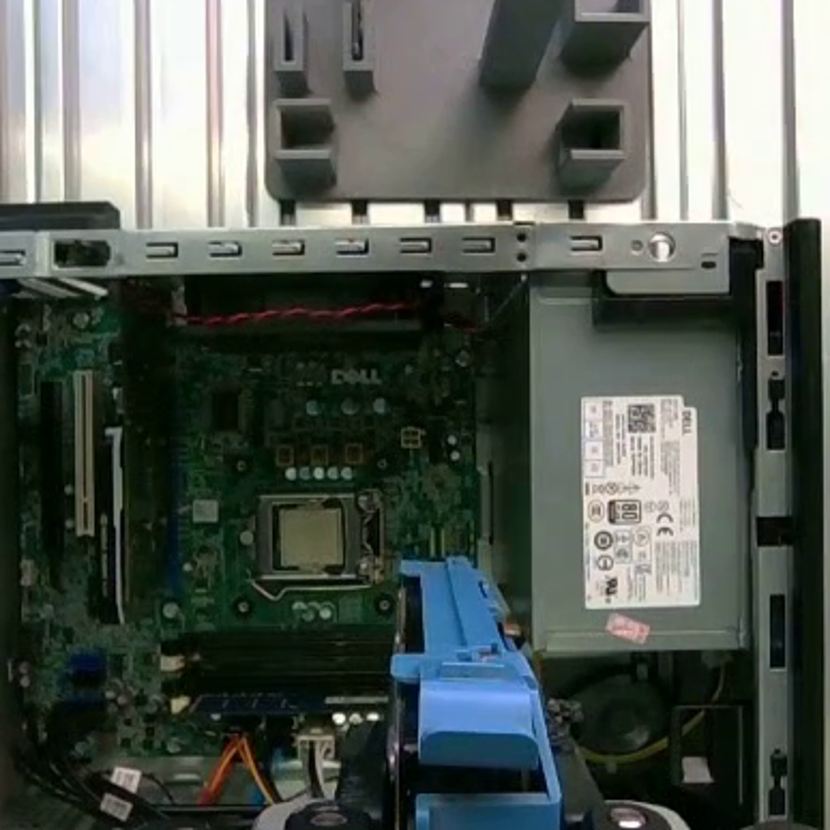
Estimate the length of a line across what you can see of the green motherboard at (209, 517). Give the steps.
Physical size ~ 24.2 cm
Endpoints: (22, 520), (477, 514)
Size in the image = sqrt((477 - 22)**2 + (520 - 514)**2) = 455 px
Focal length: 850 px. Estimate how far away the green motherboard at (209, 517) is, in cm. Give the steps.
Distance from the camera = focal length * physical size / size in the image = 850 * 24.2 / 455 = 45.2 cm
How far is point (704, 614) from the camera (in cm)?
31.1
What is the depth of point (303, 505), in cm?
44.6
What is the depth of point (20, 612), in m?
0.449
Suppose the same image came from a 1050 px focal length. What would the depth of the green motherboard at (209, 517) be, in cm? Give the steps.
Distance from the camera = focal length * physical size / size in the image = 1050 * 24.2 / 455 = 55.8 cm
